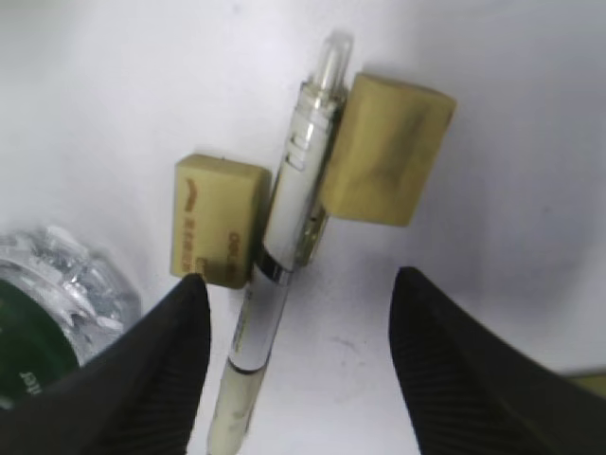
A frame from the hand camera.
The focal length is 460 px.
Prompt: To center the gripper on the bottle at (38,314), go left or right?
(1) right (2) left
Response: (2)

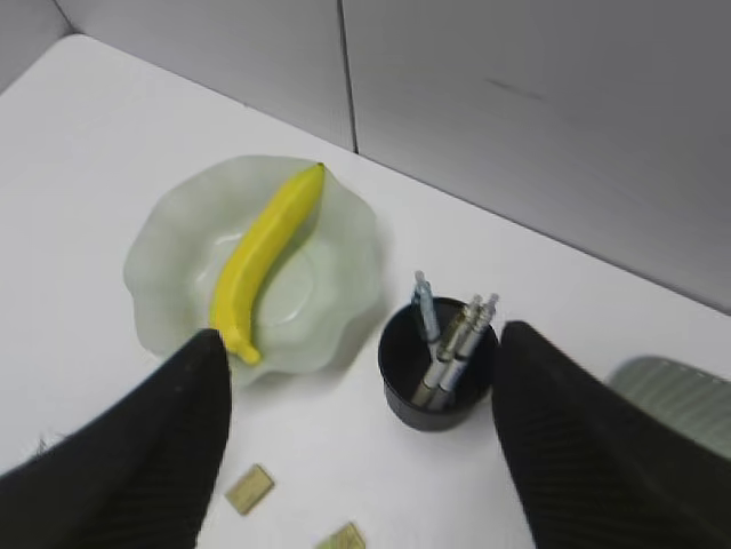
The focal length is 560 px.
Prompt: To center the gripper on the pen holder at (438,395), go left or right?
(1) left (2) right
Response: (2)

